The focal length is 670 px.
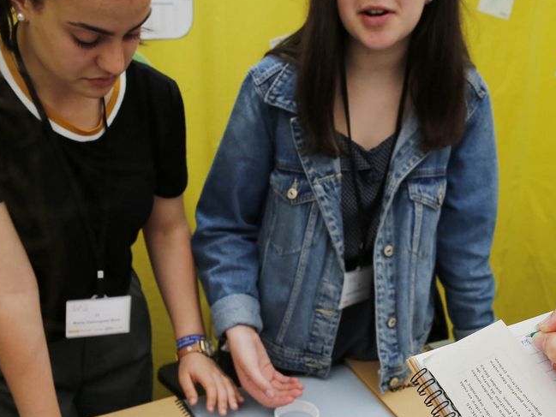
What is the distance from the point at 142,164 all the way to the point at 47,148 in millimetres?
196

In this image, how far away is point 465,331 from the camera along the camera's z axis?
157cm

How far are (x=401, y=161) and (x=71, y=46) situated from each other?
0.68m

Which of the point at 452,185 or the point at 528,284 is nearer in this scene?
the point at 452,185

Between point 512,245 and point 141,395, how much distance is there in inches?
70.2

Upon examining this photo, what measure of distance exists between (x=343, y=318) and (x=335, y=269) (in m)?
0.14

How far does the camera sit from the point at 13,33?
1200 mm

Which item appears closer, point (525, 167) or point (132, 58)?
point (132, 58)

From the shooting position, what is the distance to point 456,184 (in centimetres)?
149

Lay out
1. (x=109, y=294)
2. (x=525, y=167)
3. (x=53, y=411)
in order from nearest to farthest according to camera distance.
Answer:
1. (x=53, y=411)
2. (x=109, y=294)
3. (x=525, y=167)

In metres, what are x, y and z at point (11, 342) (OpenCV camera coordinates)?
(-0.45, 0.22, 1.14)

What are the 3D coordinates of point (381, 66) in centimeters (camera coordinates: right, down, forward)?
(23, -31, 148)

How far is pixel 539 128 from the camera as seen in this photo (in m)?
2.62

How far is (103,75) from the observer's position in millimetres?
1201

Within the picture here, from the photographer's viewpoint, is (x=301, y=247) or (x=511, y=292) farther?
(x=511, y=292)

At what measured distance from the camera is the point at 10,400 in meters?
1.36

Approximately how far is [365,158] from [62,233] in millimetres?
634

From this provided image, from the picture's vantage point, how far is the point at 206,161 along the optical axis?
2.15 meters

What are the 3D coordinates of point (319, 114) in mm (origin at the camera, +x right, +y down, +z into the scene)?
(85, -193, 1388)

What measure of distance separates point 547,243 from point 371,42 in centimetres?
159

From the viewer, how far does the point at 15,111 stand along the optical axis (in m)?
1.18

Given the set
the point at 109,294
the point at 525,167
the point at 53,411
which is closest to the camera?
the point at 53,411

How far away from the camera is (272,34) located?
211 centimetres
